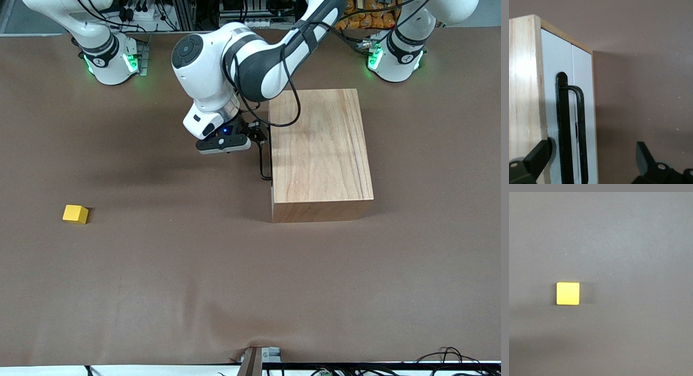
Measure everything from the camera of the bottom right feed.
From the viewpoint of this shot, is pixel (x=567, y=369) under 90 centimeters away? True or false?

True.

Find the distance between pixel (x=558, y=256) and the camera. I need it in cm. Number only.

60.3

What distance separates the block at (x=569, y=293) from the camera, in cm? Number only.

55.9

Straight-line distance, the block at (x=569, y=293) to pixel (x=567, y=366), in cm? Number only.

19.4

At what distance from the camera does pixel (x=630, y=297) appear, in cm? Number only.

61.9

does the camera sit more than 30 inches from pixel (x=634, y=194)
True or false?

False.

